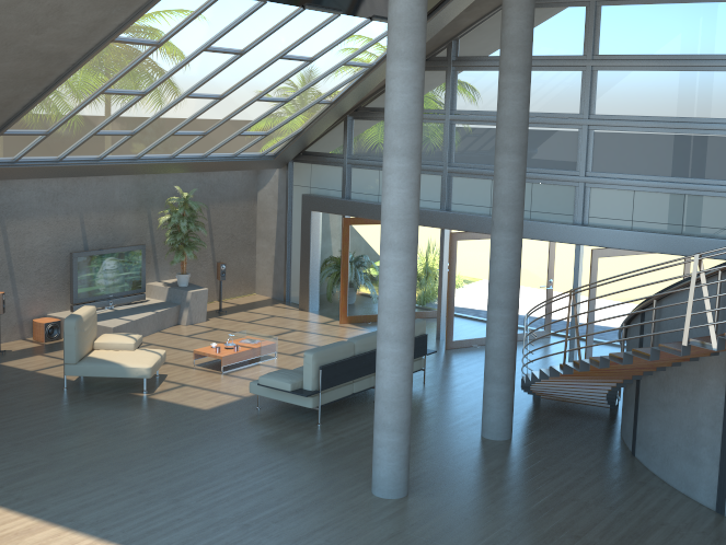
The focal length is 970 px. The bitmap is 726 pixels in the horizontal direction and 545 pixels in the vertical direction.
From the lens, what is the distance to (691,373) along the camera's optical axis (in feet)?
33.0

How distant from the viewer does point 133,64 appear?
489 inches

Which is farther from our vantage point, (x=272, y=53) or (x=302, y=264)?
(x=302, y=264)

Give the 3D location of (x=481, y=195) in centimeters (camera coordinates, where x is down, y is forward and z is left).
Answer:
(-129, 1613, -197)

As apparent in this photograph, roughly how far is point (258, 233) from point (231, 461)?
997 centimetres

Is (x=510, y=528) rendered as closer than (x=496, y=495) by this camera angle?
Yes

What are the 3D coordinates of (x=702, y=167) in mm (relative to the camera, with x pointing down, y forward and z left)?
(-1516, 13931, -4922)

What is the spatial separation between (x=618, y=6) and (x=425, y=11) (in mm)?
6188

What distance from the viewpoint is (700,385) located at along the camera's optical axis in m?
9.94

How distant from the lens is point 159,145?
1579 centimetres

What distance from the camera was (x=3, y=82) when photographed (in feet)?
38.5

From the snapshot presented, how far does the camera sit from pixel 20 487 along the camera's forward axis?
9.97m

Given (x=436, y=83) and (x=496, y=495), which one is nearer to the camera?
(x=496, y=495)

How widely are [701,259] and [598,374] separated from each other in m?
2.68

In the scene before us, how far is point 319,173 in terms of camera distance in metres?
18.8

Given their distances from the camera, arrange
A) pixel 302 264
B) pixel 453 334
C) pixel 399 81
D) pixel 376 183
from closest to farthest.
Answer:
pixel 399 81 < pixel 453 334 < pixel 376 183 < pixel 302 264

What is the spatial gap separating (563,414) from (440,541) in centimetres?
442

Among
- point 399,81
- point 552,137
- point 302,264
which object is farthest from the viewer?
point 302,264

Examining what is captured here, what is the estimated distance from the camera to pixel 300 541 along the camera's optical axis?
8.91m

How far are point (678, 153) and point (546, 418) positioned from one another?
4.49 m

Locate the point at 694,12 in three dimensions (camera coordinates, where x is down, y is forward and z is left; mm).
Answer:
(-3727, 13704, -4756)

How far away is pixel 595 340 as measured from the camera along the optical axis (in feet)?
48.4

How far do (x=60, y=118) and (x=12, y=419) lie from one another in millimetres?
4100
